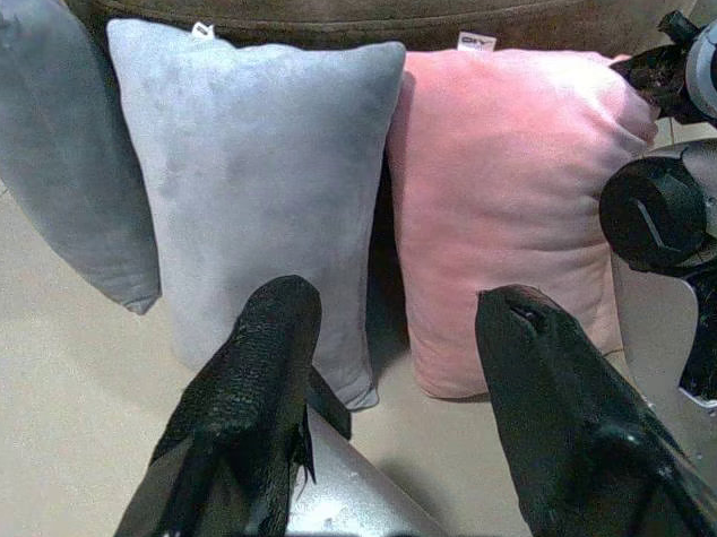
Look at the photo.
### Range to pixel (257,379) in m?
About 0.064 m

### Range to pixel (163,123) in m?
About 0.375 m

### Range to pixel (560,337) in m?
About 0.072 m

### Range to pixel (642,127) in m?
About 0.364 m

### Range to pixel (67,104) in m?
About 0.465 m

